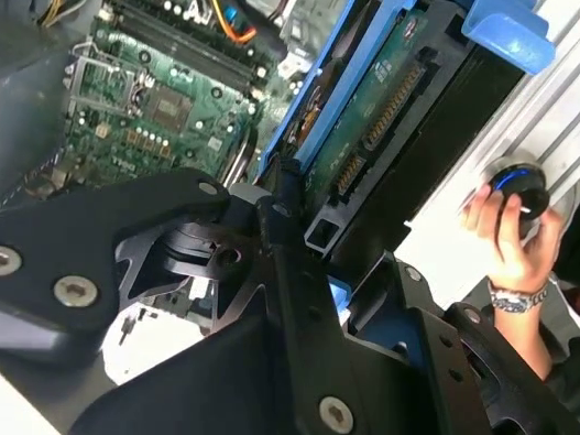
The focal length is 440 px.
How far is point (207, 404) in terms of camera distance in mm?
64

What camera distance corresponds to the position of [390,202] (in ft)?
0.405

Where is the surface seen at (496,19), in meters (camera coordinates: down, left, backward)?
(-0.043, -0.045, -0.095)

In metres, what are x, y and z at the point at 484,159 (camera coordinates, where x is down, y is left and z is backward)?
(-0.066, -0.222, -0.494)

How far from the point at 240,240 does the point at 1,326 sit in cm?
6.3

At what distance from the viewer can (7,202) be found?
401mm

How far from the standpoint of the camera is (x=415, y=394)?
8.4cm

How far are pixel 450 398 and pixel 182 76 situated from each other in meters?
0.412

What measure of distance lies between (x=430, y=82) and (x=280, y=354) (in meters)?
0.077

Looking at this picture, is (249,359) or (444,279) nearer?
(249,359)

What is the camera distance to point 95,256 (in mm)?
75

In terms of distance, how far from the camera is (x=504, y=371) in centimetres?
10.0

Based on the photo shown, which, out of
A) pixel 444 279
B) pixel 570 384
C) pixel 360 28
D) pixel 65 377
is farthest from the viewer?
pixel 570 384

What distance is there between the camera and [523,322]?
0.584 metres

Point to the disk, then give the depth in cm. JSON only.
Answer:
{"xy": [384, 117], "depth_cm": 11.5}

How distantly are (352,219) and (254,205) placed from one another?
2.9 centimetres

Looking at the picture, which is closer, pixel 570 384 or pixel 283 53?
pixel 283 53

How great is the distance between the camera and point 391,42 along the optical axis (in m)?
0.126
